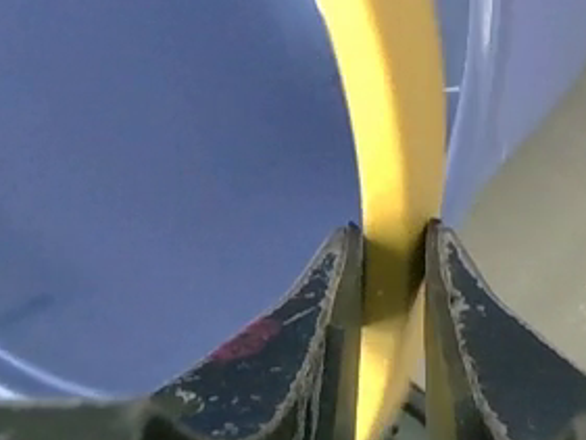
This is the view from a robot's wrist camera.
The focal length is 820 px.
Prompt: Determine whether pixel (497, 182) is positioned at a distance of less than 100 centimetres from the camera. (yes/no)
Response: Yes

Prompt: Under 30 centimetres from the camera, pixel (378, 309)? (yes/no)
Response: Yes

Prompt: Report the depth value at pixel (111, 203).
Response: About 30.5 centimetres

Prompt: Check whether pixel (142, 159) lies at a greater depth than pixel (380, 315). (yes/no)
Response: Yes

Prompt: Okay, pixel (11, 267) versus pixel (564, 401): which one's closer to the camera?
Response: Pixel (564, 401)

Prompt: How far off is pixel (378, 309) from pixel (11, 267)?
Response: About 17.7 centimetres

